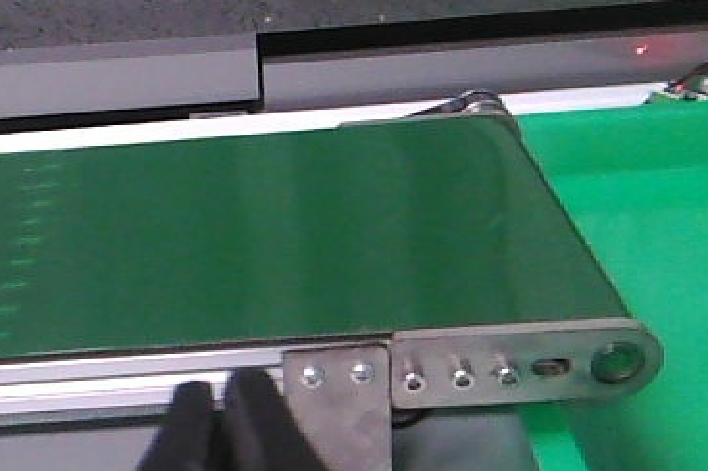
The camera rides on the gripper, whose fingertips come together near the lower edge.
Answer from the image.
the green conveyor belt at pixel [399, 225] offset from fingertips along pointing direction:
224 mm.
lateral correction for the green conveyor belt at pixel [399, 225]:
Right.
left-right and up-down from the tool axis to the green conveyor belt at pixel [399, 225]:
Right: 63 mm, then down: 64 mm.
